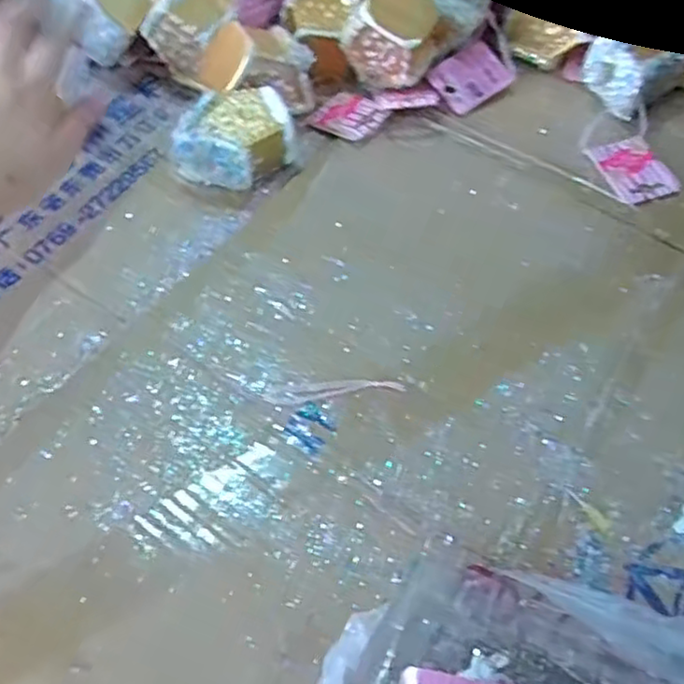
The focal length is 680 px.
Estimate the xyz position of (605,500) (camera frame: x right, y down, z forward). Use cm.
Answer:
(14.6, 8.8, 37.9)

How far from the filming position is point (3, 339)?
0.447 m

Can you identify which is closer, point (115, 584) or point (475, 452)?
point (115, 584)

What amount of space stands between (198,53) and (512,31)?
0.844 feet

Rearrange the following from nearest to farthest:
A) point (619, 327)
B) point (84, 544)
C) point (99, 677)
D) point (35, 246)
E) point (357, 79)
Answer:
point (99, 677) → point (84, 544) → point (619, 327) → point (35, 246) → point (357, 79)

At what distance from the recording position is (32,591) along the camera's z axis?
0.354 metres

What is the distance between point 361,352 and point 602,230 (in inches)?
7.73

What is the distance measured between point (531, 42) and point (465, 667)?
478 mm

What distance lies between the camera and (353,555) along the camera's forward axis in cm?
36.2

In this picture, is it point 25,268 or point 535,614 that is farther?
point 25,268

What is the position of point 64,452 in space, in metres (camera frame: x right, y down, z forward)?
(-0.161, 0.064, 0.396)

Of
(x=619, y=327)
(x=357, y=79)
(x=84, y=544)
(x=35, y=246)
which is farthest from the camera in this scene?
(x=357, y=79)

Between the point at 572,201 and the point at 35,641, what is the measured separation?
434 millimetres

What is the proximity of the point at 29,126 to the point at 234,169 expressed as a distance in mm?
137

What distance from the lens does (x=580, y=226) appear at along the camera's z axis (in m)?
0.482

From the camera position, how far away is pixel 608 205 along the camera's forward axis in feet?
1.611

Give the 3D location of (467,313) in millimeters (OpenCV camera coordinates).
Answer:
(82, -19, 445)

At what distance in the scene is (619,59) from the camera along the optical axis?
1.716 feet

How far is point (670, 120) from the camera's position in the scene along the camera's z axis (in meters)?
0.552

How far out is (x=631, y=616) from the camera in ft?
1.099

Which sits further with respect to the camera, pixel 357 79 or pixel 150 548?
pixel 357 79

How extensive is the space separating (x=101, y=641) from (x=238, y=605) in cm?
6.9

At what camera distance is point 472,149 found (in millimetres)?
525
